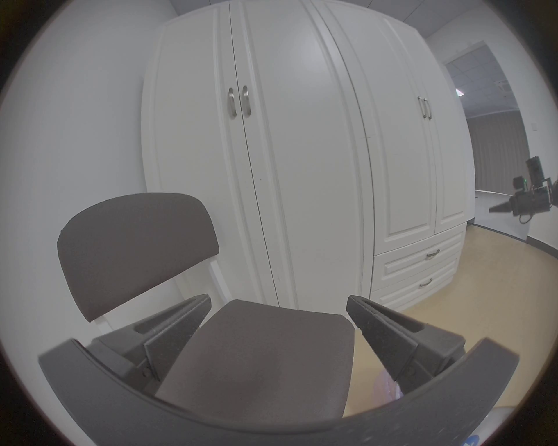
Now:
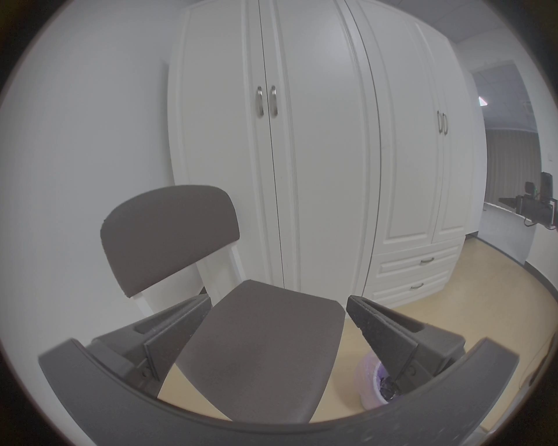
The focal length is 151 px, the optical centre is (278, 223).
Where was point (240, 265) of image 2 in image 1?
[223, 284]
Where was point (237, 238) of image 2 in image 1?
[216, 252]
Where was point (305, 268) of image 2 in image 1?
[301, 280]
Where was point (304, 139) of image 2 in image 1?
[282, 135]
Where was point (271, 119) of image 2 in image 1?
[245, 119]
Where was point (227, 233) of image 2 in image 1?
[204, 244]
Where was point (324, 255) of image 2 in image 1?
[320, 263]
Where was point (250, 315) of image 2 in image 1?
[236, 342]
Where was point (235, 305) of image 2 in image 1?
[218, 330]
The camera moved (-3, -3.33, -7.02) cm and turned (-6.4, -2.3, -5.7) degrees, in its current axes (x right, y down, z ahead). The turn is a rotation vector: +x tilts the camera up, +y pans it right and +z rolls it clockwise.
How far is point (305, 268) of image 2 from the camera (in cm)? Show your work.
Match in image 1: (301, 280)
Lens distortion: small
Without the rotation = (301, 280) rotated by (6.4, 2.3, 5.7) degrees = (302, 264)
Parallax in y = 264 - 268 = -4 px, too small to triangulate
Depth ~ 62.2 cm
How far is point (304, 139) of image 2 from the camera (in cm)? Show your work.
Match in image 1: (282, 135)
Lens distortion: too large to triangulate
Depth ~ 46.0 cm
